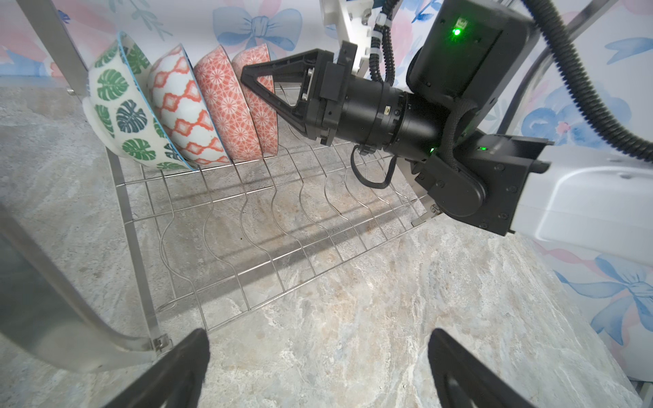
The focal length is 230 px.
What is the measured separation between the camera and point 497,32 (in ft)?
0.478

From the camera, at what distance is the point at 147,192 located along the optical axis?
27.6cm

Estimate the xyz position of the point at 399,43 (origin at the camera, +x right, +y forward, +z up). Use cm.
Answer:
(17.2, 50.5, 34.3)

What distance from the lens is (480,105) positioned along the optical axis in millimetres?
172

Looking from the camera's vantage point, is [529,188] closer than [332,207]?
Yes

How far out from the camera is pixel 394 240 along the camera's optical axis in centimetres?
36.9

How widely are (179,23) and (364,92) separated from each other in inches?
12.17

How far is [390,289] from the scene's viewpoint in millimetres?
328

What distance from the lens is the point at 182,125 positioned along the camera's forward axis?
206 mm

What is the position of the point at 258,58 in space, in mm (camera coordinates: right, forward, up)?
(-64, 233, 143)

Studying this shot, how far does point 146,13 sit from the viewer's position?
0.993ft

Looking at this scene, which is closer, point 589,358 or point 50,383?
point 50,383

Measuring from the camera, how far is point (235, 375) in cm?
23.0

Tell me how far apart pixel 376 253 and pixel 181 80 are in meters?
0.303

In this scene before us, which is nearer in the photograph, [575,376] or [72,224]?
[72,224]

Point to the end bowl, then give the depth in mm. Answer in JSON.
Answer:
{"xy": [263, 130], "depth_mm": 250}

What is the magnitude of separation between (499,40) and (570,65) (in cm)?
4.1

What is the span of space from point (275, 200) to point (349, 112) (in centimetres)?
16.7
